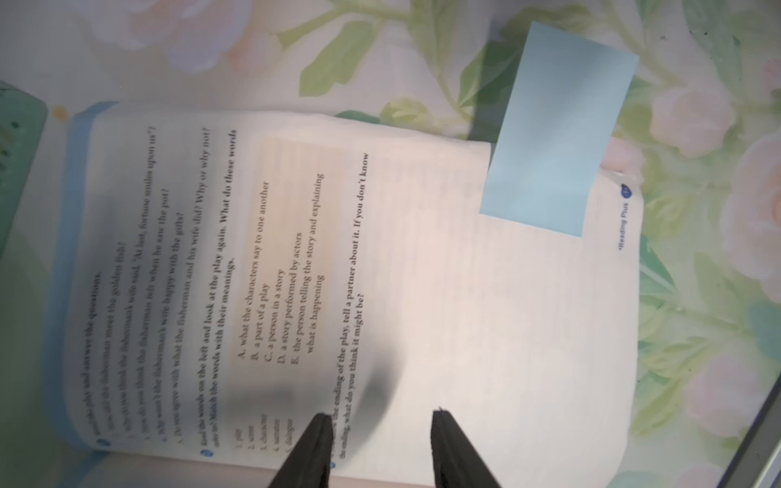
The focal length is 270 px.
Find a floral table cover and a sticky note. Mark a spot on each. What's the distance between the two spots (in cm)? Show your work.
Floral table cover: at (405, 63), depth ≈ 13.6 cm
Sticky note: at (573, 80), depth ≈ 11.9 cm
Difference in the image plane ≈ 7.4 cm
Depth difference = 13.6 − 11.9 = 1.7 cm
Total distance = √(difference in the image plane² + depth difference²) = √(7.4² + 1.7²) = 7.6 cm
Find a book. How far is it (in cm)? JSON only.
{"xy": [286, 273], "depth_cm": 12.5}
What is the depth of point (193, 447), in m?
0.13
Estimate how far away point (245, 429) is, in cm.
13.2
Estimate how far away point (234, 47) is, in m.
0.13
